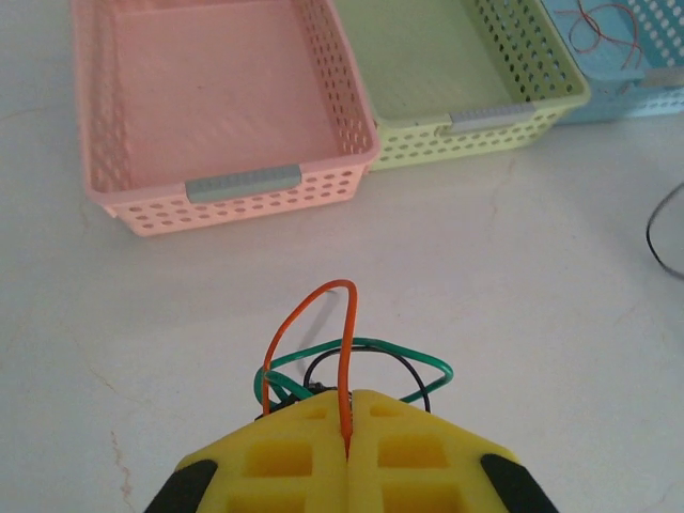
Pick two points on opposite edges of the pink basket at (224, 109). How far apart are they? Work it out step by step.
True span ≈ 21.0 cm
Edge pixels: (80, 120), (366, 100)
Span in the image = √((366 − 80)² + (120 − 100)²) = 287 px
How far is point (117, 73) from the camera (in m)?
0.396
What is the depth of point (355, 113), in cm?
34.6
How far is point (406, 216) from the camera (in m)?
0.393
